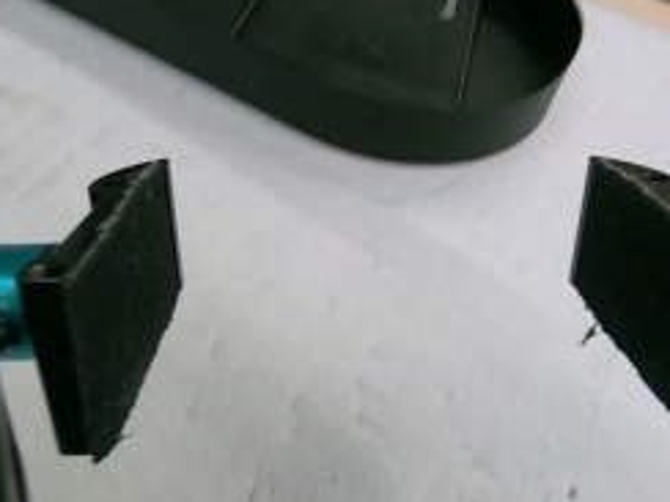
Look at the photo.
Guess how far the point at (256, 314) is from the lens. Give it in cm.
18.3 centimeters
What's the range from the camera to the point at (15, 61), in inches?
9.1 inches
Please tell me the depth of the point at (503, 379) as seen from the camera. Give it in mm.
182 millimeters
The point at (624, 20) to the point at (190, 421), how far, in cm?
30.2 centimeters
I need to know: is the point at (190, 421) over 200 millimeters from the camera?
no
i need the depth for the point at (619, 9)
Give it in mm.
325 millimeters
